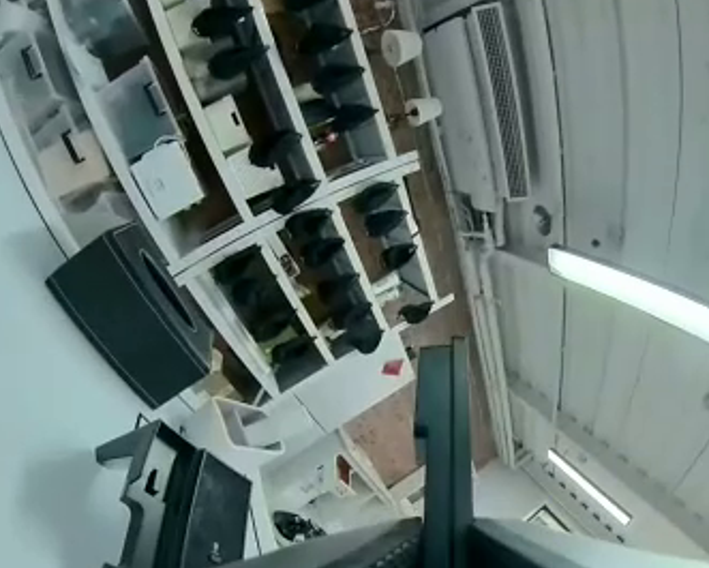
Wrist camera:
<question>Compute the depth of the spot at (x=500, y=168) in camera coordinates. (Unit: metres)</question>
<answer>About 2.2 meters.</answer>
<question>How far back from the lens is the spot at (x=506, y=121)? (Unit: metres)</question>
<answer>About 2.0 meters.</answer>
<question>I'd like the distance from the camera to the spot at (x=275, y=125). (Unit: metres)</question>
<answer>About 2.3 meters.</answer>
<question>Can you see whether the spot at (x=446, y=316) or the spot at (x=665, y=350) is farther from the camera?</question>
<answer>The spot at (x=446, y=316).</answer>
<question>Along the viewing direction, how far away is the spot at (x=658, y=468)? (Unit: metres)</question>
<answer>About 1.8 meters.</answer>
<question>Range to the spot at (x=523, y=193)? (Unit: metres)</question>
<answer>About 2.2 meters.</answer>
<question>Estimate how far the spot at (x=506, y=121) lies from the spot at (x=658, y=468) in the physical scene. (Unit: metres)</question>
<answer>About 3.3 meters.</answer>
